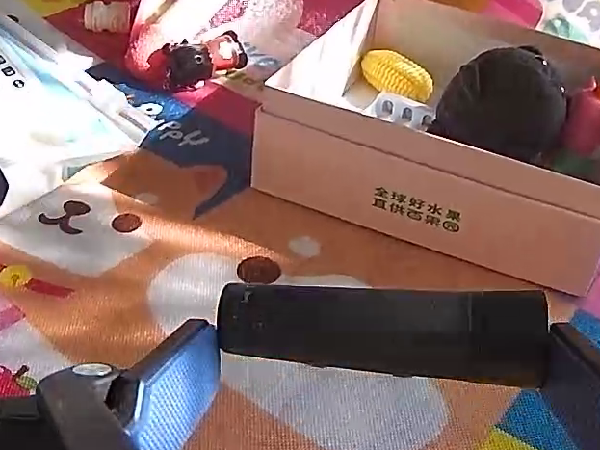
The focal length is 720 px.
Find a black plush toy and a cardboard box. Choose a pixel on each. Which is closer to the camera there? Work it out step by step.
Black plush toy: at (508, 103), depth ~ 41.7 cm
Cardboard box: at (523, 221), depth ~ 36.4 cm
Depths: 36.4 < 41.7
Closer to the camera: cardboard box
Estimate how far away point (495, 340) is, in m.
0.13
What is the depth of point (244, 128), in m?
0.47
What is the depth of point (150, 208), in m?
0.39
